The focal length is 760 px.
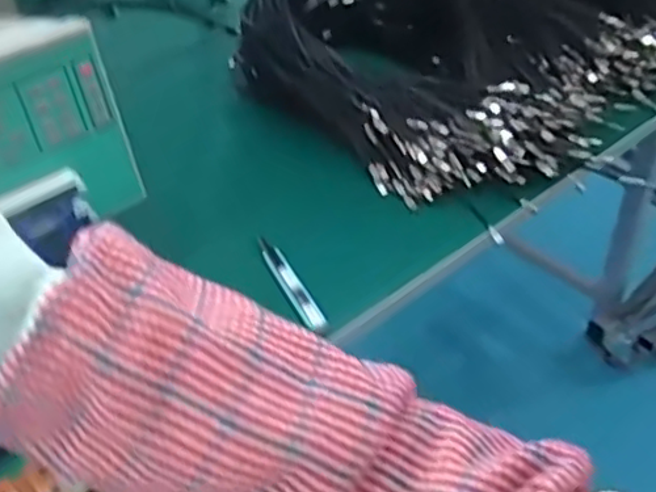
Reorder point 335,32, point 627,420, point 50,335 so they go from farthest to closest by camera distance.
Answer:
1. point 627,420
2. point 335,32
3. point 50,335

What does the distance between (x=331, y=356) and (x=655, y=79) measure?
862 mm

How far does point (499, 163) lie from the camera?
840 mm

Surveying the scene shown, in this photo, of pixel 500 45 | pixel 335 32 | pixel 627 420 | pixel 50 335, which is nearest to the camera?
pixel 50 335

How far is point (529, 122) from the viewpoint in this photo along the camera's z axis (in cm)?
85.1

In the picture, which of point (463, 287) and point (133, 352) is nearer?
point (133, 352)

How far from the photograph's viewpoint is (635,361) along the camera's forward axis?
1.570 m

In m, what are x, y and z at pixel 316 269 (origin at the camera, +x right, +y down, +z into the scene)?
(-0.014, 0.029, 0.951)

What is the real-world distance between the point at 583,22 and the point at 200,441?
33.22 inches

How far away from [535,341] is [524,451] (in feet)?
4.339

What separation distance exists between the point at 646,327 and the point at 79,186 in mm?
1265

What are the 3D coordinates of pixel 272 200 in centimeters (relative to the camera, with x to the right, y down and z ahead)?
(-7.1, -5.8, 95.3)

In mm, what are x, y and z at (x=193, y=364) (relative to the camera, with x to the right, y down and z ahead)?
(-53, 46, 298)

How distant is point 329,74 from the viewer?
2.890 ft

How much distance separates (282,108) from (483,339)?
2.808 ft

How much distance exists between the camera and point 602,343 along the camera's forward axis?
60.86 inches

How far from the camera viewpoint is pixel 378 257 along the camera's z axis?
89.7 centimetres

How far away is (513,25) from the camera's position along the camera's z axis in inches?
39.36

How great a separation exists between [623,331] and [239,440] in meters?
1.398

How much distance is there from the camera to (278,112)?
101.0 centimetres

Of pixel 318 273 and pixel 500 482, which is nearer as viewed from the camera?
pixel 500 482

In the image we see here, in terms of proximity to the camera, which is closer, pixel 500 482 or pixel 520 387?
pixel 500 482

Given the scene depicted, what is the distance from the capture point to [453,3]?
94.0 centimetres
